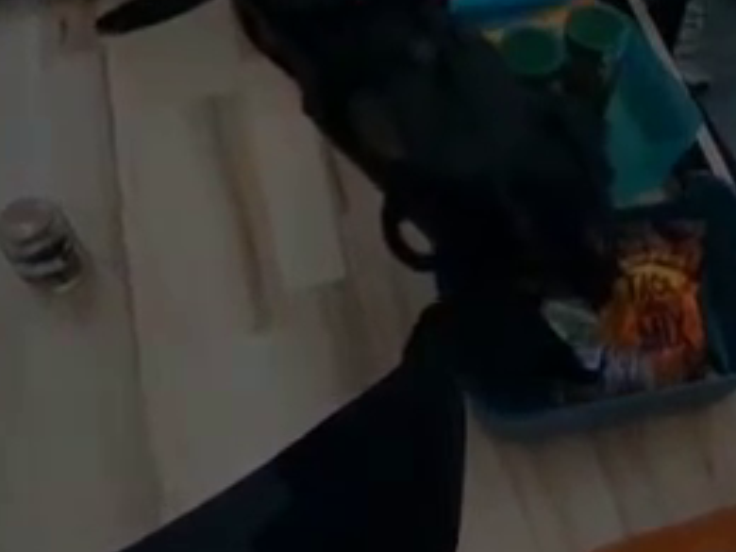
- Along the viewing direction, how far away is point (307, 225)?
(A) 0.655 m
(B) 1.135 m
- A
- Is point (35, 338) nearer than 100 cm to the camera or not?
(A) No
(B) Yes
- B
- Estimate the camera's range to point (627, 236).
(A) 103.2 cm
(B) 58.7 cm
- B
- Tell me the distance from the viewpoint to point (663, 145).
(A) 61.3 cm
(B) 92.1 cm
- A
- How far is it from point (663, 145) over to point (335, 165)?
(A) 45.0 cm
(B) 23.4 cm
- B
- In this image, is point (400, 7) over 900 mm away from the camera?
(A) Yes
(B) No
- B
